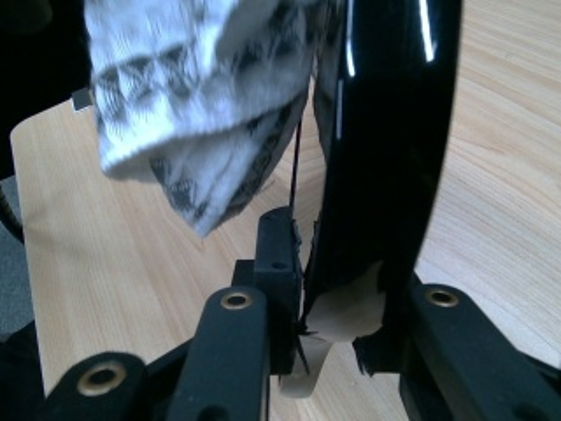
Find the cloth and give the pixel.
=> (195, 106)
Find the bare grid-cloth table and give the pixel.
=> I don't see any bare grid-cloth table in this image.
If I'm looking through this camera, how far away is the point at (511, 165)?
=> 27.7 cm
